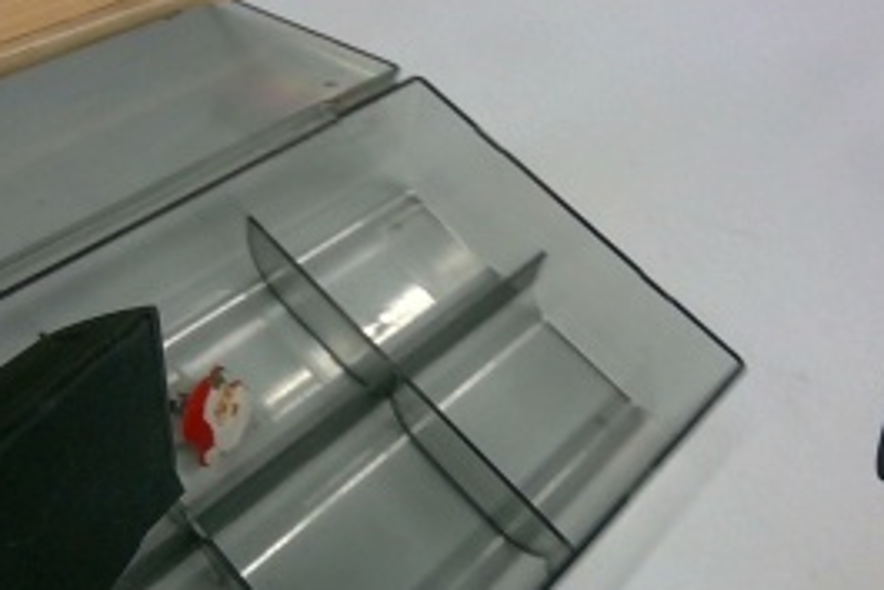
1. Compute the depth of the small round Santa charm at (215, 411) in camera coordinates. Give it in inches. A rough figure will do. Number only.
7
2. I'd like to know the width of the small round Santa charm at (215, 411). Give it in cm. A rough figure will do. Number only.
2
